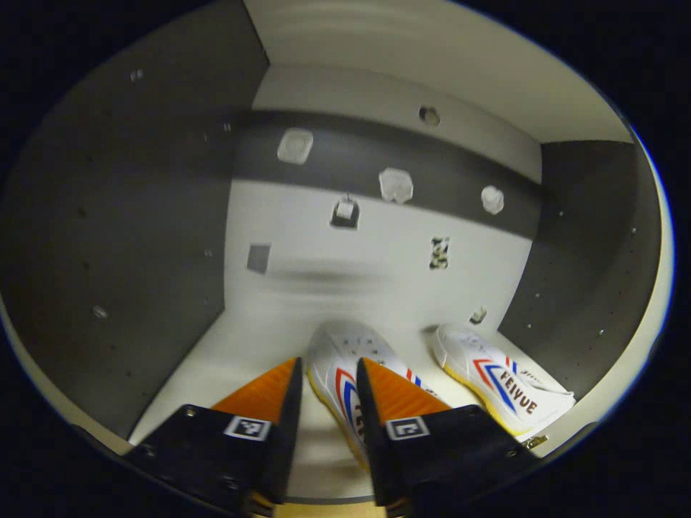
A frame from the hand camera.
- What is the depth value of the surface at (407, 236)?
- About 335 millimetres from the camera.
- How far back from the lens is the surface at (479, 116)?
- About 270 millimetres from the camera.
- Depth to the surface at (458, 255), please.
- Approximately 349 millimetres.
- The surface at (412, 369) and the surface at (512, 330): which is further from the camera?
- The surface at (512, 330) is further away.
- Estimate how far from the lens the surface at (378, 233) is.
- It's roughly 330 millimetres from the lens.
